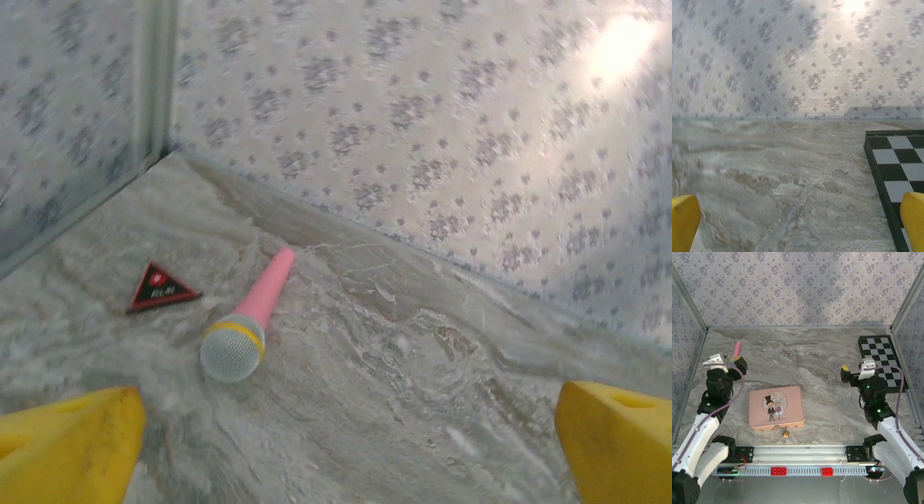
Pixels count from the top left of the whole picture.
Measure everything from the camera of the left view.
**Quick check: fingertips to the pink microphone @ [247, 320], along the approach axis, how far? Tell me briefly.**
Estimated 8.6 in.

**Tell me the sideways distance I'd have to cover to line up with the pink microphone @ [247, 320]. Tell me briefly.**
About 3.3 in left, I think.

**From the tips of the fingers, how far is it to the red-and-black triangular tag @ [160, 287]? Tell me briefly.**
Distance is 13.6 in.

